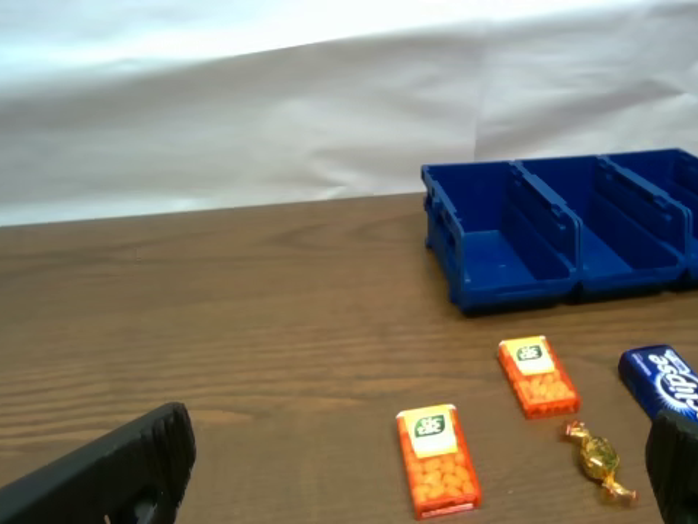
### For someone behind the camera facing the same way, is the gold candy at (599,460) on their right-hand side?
yes

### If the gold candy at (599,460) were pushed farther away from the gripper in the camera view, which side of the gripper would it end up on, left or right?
right

